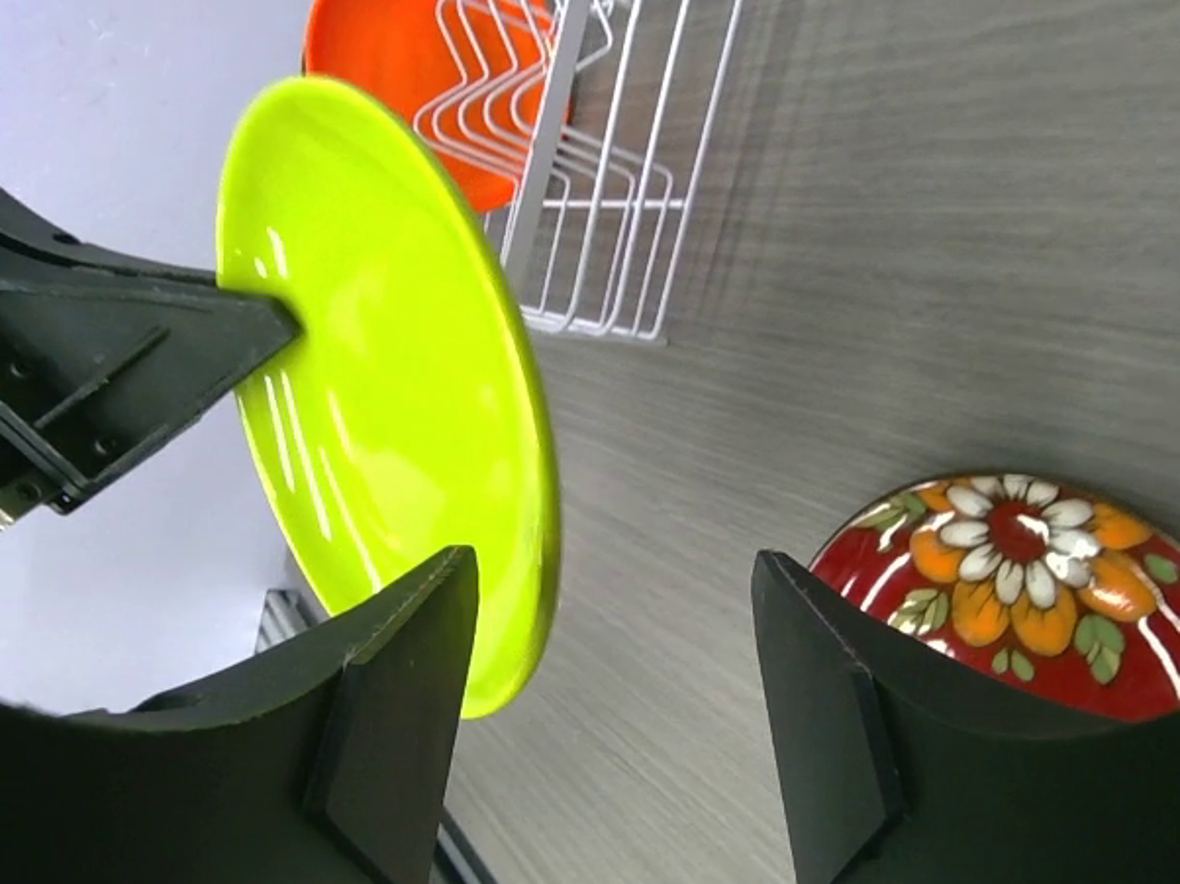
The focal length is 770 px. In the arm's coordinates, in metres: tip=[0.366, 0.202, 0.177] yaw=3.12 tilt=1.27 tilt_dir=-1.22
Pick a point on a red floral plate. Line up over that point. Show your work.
Red floral plate: pixel (1022, 577)
Where the gripper would land: (611, 562)
Offset right in the image ≈ 0.016 m
Offset up in the image ≈ 0.004 m
Image right, in the arm's axes = (cos(yaw), sin(yaw)) = (cos(3.12), sin(3.12)) = (-1.000, 0.022)
Image up, in the arm's axes = (-sin(yaw), cos(yaw)) = (-0.022, -1.000)
Move = offset right · image right + offset up · image up = 0.016 · (-1.000, 0.022) + 0.004 · (-0.022, -1.000) = (-0.016, -0.004) m
New position = tip + move = (0.366, 0.202) + (-0.016, -0.004) = (0.350, 0.198) m
Distance to move = √((-0.016)² + (-0.004)²) = 0.016 m
Lined up already (within 0.02 m)? 0.016 < 0.02, so yes
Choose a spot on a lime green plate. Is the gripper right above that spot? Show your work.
Lime green plate: pixel (398, 422)
Where the gripper would land: (611, 562)
Offset right in the image ≈ -0.074 m
Offset up in the image ≈ 0.041 m
Image right, in the arm's axes = (cos(yaw), sin(yaw)) = (cos(3.12), sin(3.12)) = (-1.000, 0.022)
Image up, in the arm's axes = (-sin(yaw), cos(yaw)) = (-0.022, -1.000)
Move = offset right · image right + offset up · image up = -0.074 · (-1.000, 0.022) + 0.041 · (-0.022, -1.000) = (0.073, -0.043) m
New position = tip + move = (0.366, 0.202) + (0.073, -0.043) = (0.439, 0.159) m
Distance to move = √(0.073² + (-0.043)²) = 0.085 m
Lined up (within 0.02 m)? 0.085 ≥ 0.02, so no
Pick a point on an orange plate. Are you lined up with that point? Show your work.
Orange plate: pixel (385, 48)
Where the gripper would land: (611, 562)
Offset right in the image ≈ -0.255 m
Offset up in the image ≈ 0.311 m
Image right, in the arm's axes = (cos(yaw), sin(yaw)) = (cos(3.12), sin(3.12)) = (-1.000, 0.022)
Image up, in the arm's axes = (-sin(yaw), cos(yaw)) = (-0.022, -1.000)
Move = offset right · image right + offset up · image up = -0.255 · (-1.000, 0.022) + 0.311 · (-0.022, -1.000) = (0.248, -0.317) m
New position = tip + move = (0.366, 0.202) + (0.248, -0.317) = (0.614, -0.115) m
Distance to move = √(0.248² + (-0.317)²) = 0.402 m
Lined up (within 0.02 m)? 0.402 ≥ 0.02, so no
